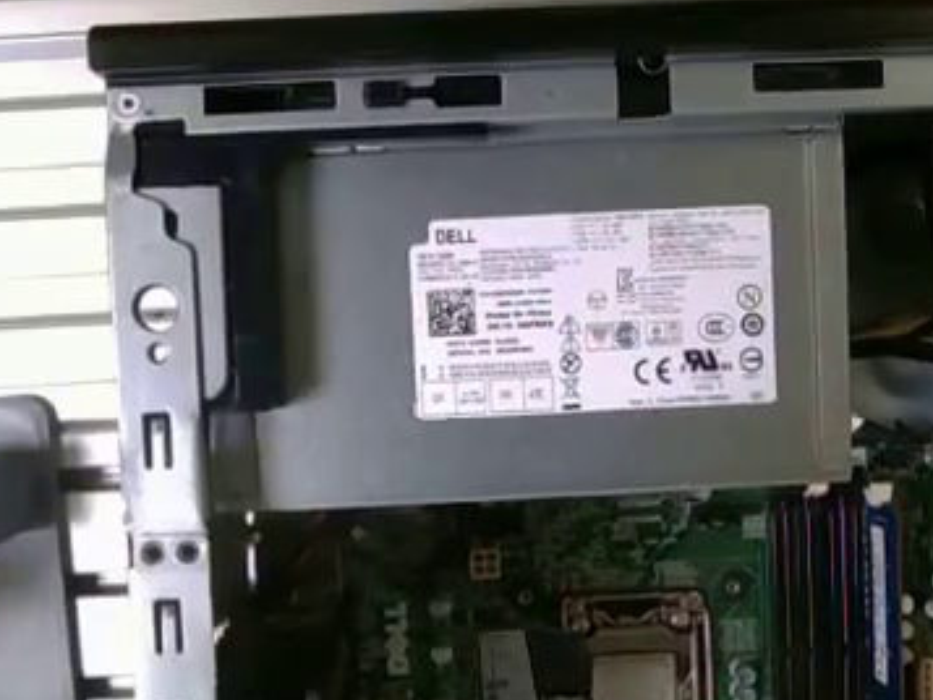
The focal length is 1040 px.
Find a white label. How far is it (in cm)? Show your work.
Pixel: (599, 309)
Endpoints: (414, 320), (772, 304)
Size in pixels = sqrt((772 - 414)^2 + (320 - 304)^2) = 358 px
True size ≈ 7.7 cm
Distance from the camera = focal length * true size / size in pixels = 1040 * 7.7 / 358 = 22.4 cm
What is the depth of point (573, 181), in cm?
22.1
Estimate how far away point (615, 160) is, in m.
0.22
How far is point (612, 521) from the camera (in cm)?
36.8
